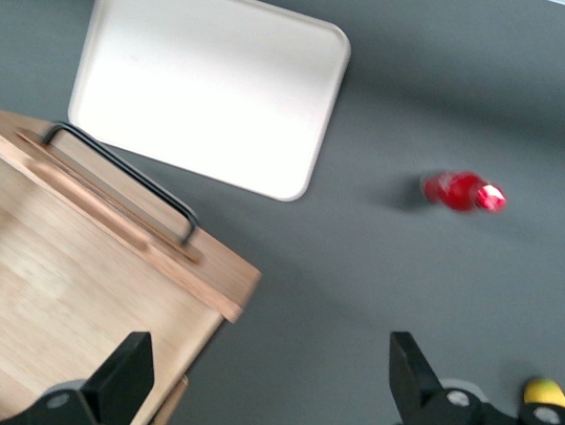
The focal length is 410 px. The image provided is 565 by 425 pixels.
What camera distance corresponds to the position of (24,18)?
0.614 meters

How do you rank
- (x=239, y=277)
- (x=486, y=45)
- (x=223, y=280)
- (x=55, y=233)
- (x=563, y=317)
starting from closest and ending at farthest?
(x=223, y=280) → (x=239, y=277) → (x=55, y=233) → (x=486, y=45) → (x=563, y=317)

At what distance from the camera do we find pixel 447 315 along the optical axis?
63.0 cm

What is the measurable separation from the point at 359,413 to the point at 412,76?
0.538 m

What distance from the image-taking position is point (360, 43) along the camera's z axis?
1.939 feet

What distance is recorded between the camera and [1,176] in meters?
0.435

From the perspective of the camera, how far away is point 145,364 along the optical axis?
138 millimetres

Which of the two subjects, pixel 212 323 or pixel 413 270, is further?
pixel 413 270

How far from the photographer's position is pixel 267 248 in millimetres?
633

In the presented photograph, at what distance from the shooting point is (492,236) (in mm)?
612

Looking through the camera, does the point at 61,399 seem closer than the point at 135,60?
Yes

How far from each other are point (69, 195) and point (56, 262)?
0.163 meters

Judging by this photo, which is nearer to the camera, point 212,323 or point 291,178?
point 212,323

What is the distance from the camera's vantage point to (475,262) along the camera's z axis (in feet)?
2.028

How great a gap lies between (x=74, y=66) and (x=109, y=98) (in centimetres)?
7.2

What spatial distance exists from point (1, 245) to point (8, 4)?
0.403 m

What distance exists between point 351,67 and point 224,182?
0.846 feet

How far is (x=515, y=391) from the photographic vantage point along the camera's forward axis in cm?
63.7

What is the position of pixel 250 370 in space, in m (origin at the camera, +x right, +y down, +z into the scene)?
(-0.052, 0.255, 0.658)

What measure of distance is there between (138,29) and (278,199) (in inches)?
13.12

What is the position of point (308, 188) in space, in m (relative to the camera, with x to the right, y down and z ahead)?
(0.040, -0.037, 0.619)

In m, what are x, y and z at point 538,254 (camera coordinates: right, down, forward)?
(0.395, 0.065, 0.611)

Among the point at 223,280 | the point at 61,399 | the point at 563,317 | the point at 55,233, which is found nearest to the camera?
the point at 61,399
